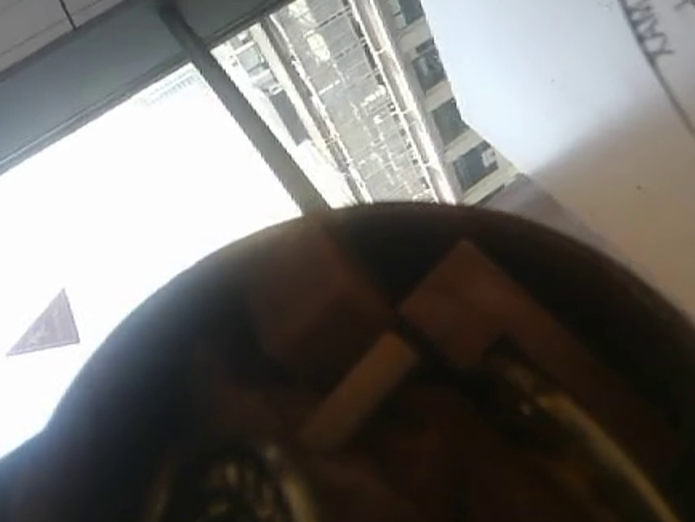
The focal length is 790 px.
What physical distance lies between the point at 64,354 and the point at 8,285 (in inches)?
9.38

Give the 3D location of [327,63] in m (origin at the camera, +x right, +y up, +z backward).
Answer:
(-0.068, 0.661, -2.603)

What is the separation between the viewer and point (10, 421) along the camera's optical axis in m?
1.73

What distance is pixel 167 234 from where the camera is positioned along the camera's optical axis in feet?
6.69

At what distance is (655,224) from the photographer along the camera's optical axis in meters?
0.52

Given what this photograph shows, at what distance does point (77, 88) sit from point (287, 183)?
874 mm

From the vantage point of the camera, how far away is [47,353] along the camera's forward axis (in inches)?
70.37

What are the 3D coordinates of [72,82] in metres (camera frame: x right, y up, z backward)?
(-0.681, 0.446, -1.993)

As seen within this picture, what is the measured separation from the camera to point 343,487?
3.27 inches

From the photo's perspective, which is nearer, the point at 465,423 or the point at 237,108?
the point at 465,423

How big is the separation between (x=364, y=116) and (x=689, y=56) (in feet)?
7.91

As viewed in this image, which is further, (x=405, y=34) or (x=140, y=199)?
(x=405, y=34)

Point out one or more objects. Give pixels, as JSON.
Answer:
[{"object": "brown cup", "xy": [417, 445]}]

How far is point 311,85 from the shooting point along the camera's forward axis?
260.9 cm

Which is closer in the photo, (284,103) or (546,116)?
(546,116)

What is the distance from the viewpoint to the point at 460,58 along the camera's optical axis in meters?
0.62

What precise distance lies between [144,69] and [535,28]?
5.720ft

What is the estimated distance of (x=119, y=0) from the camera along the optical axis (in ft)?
6.47
